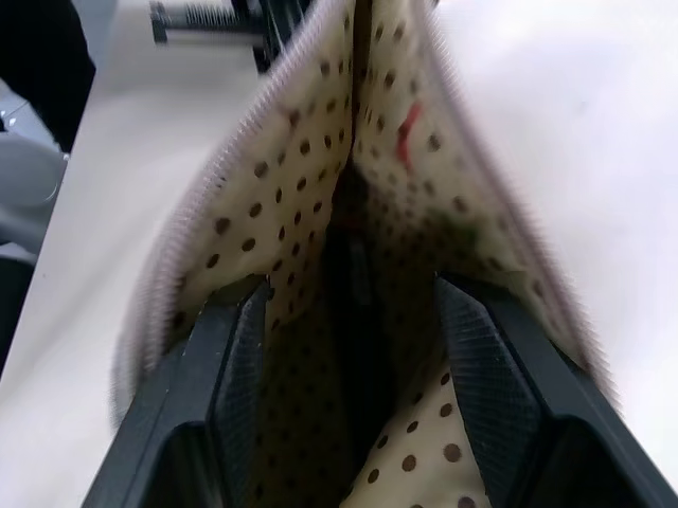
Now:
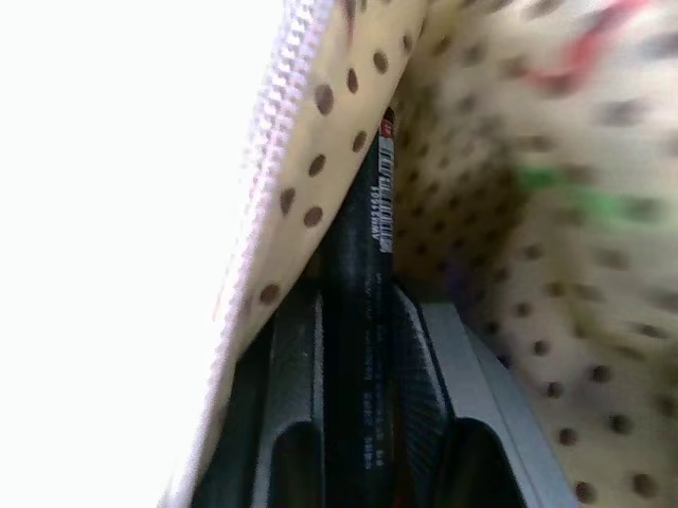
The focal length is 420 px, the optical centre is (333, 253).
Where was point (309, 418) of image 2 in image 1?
moved
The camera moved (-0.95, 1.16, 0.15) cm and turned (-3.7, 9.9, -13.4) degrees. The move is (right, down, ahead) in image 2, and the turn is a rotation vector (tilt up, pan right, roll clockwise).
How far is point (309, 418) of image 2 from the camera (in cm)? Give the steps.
Same point in image 1: it moved, so can't triangulate
Depth by eye ≈ 5.7 cm
